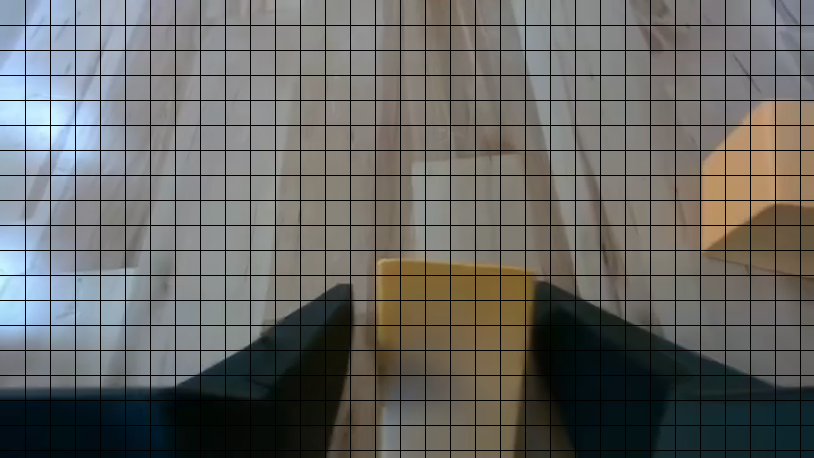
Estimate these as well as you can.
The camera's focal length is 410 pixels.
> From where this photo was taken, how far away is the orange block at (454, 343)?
82 mm.
